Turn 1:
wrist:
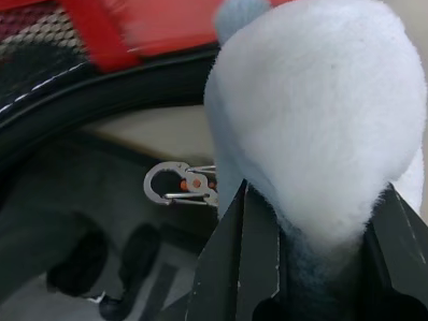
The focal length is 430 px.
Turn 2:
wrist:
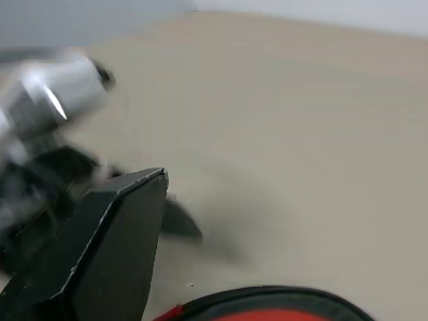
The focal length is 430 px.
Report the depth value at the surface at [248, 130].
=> 433 millimeters.
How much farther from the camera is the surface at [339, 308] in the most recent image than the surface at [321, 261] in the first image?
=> 173 millimeters.
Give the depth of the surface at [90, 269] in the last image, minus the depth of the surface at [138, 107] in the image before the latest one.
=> -110 millimeters.
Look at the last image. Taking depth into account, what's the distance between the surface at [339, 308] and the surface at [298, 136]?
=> 202 millimeters.
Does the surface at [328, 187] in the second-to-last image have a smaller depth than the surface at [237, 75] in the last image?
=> Yes.
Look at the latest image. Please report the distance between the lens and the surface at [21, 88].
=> 218 millimeters.
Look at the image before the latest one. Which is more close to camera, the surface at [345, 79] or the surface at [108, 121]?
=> The surface at [345, 79].
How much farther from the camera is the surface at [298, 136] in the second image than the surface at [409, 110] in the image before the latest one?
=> 341 millimeters.
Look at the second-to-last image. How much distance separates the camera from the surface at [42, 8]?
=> 176 millimeters.
